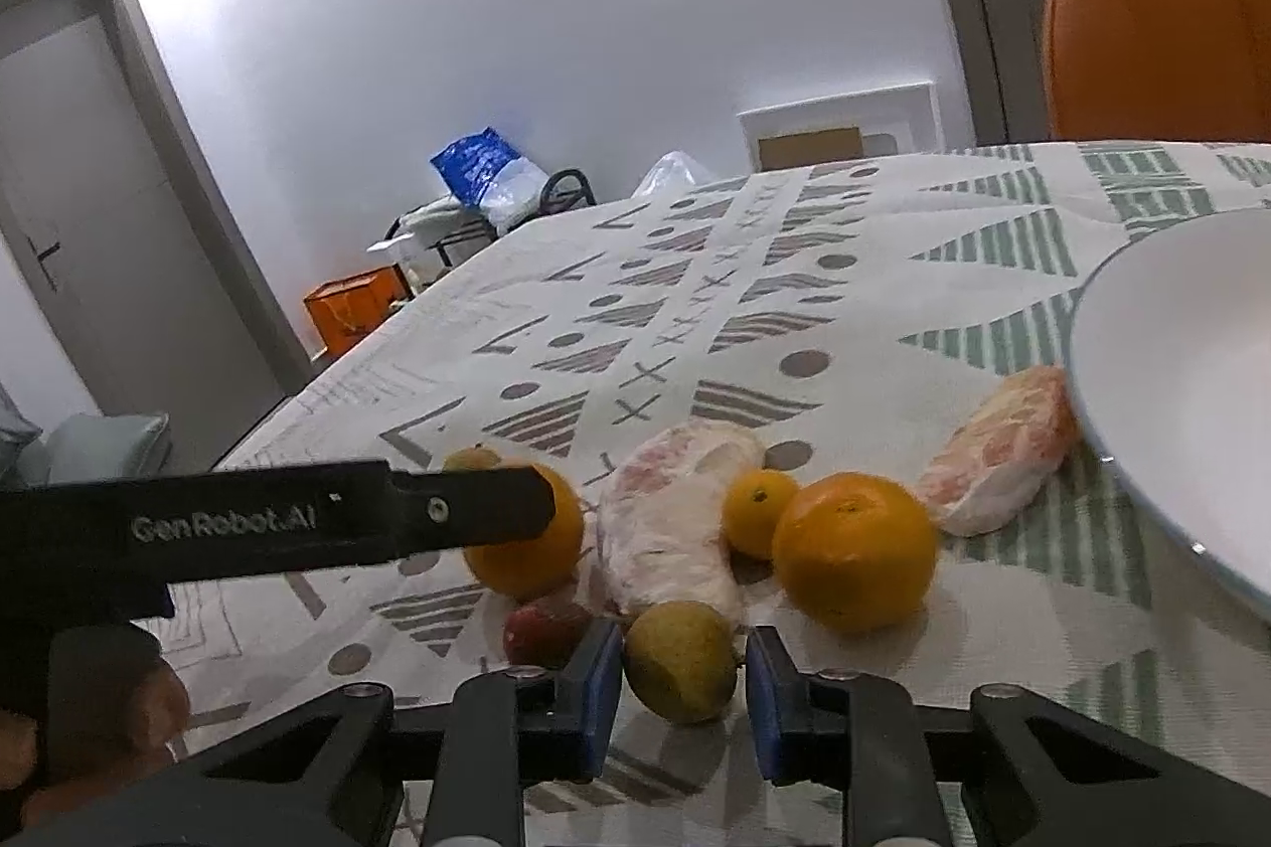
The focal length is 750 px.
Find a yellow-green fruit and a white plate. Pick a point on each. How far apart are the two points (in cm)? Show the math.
Yellow-green fruit: at (680, 661), depth ≈ 12.8 cm
White plate: at (1158, 411), depth ≈ 18.0 cm
Gap in the image plane ≈ 14.0 cm
Depth gap = 18.0 − 12.8 = 5.2 cm
Total distance = √(gap in the image plane² + depth gap²) = √(14.0² + 5.2²) = 14.9 cm
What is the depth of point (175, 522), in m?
0.109
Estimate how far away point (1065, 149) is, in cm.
39.6
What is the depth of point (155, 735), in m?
0.129
